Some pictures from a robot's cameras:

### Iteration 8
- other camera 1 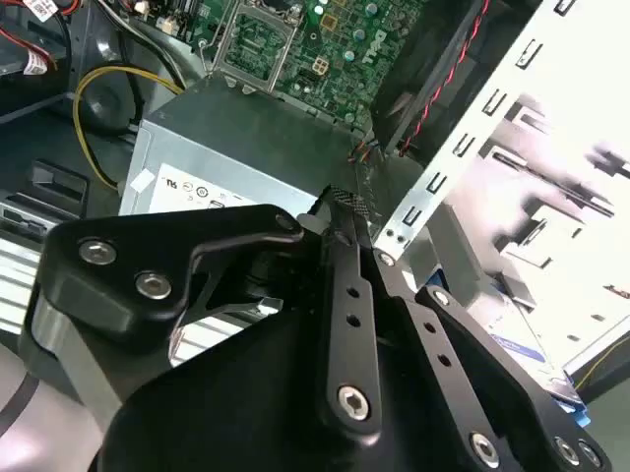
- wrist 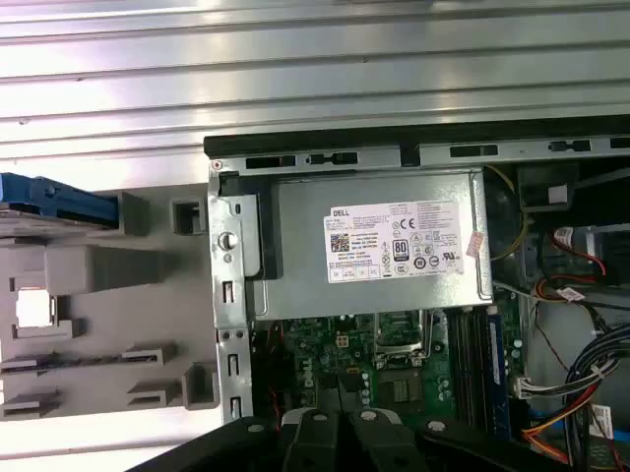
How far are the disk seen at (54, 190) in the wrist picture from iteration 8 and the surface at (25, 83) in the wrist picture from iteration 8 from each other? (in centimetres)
roughly 21.2 cm
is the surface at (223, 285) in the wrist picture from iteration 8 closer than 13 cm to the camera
No.

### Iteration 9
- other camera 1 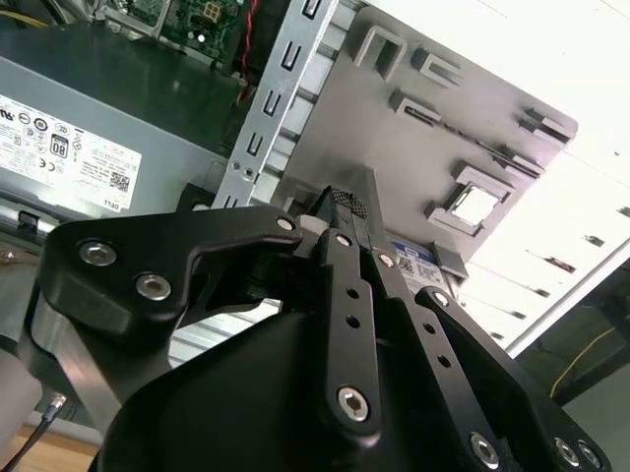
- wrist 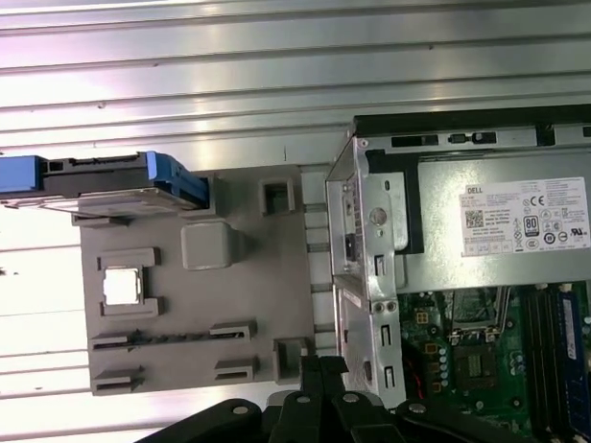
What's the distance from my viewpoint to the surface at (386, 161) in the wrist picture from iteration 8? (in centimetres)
It's about 21.2 cm away.
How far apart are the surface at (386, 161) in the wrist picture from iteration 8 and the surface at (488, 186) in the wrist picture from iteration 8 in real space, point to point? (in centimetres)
Looks like 20.7 cm.
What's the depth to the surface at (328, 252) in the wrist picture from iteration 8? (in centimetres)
I'd estimate 21.9 cm.
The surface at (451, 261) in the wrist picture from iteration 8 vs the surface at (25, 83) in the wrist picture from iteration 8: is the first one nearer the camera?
Yes.
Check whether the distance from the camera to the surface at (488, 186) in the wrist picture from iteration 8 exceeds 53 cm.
No.
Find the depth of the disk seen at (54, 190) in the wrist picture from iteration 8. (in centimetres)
The depth is 25.0 cm.
